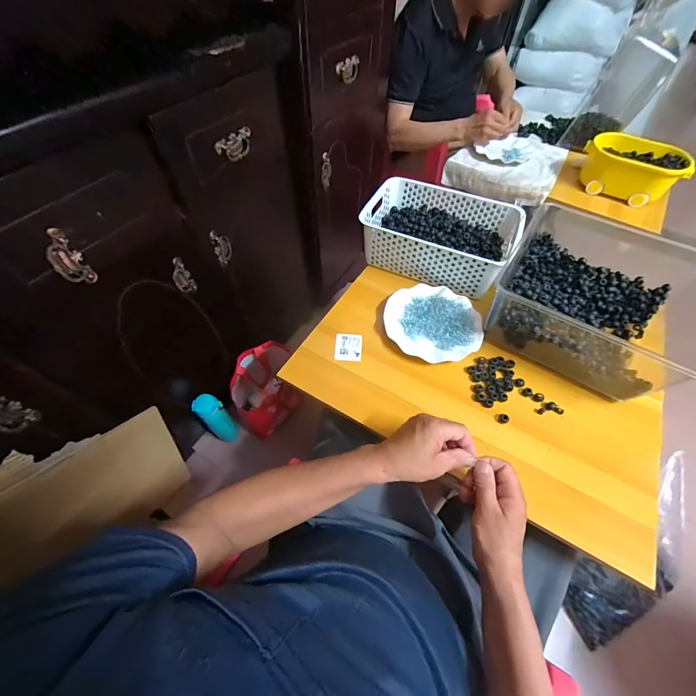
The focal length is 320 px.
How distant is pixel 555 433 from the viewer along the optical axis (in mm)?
514

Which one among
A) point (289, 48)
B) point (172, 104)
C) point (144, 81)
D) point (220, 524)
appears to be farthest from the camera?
point (289, 48)

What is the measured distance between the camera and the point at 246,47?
54.5 centimetres

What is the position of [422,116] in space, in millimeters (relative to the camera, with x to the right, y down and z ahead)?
(254, -790, 1081)

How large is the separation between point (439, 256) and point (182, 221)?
500 millimetres

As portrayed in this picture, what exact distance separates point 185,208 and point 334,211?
0.478m

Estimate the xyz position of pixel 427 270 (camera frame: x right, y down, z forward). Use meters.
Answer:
(0.165, -0.160, 0.656)

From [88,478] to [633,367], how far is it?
1003 mm

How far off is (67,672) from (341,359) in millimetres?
462

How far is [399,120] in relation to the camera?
108.2cm

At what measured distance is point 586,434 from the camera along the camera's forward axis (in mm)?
508

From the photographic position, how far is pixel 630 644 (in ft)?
2.984

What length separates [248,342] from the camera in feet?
3.337

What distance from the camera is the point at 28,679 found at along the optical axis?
0.157m

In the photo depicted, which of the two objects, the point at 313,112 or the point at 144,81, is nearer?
the point at 144,81

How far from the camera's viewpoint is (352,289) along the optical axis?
0.684 metres

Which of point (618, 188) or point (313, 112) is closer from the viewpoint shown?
point (313, 112)

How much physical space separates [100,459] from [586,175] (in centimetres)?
137.9

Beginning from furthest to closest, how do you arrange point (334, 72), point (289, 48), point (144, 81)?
point (334, 72), point (289, 48), point (144, 81)

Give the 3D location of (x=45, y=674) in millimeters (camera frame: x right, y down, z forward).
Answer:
(-154, 166, 161)

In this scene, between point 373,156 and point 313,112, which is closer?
point 313,112

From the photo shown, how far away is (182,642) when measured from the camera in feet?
0.658

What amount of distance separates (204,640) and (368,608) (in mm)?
161
